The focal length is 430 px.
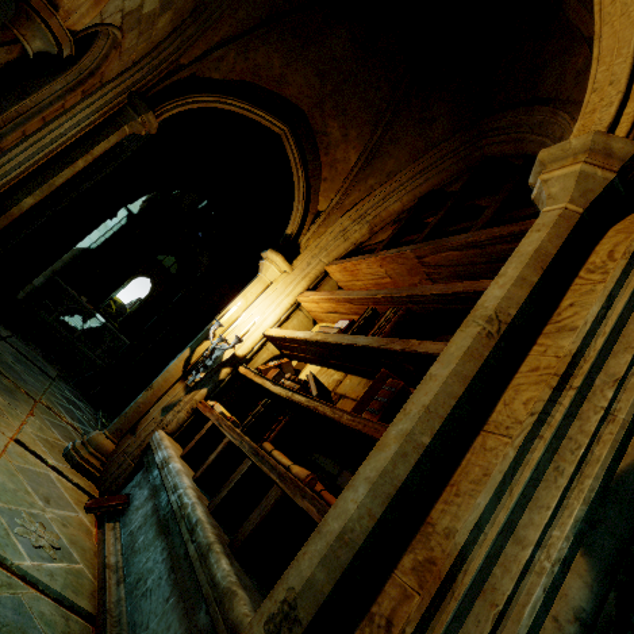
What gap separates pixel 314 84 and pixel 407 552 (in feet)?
18.6

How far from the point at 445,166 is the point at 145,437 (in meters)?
4.46

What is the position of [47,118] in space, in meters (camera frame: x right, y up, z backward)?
(-2.64, 1.95, -4.08)

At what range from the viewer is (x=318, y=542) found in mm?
1411

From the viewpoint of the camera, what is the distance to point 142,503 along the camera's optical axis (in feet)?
12.8

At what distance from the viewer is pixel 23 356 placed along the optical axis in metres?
6.98

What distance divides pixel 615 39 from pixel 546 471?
2170 mm

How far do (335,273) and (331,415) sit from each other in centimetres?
282

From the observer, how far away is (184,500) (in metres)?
3.02

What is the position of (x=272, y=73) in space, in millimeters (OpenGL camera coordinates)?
(-581, 3157, -5412)

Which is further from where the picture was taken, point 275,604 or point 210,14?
point 210,14

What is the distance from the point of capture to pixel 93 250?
17426 millimetres

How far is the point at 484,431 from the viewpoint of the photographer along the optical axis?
1551 mm

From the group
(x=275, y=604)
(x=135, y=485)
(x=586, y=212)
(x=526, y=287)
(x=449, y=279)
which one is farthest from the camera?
(x=135, y=485)

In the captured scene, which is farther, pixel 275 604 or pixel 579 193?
pixel 579 193

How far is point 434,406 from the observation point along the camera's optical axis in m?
1.53

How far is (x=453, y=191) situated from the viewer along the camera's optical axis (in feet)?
16.4

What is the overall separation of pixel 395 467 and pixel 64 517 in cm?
324

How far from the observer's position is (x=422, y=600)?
4.06 ft

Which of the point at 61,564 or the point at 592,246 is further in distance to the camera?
the point at 61,564

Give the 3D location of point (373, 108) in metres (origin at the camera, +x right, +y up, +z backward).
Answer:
(0.74, 2.74, -5.53)

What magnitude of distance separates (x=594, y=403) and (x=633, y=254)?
63cm

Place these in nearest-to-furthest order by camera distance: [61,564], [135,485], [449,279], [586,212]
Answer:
1. [586,212]
2. [61,564]
3. [449,279]
4. [135,485]
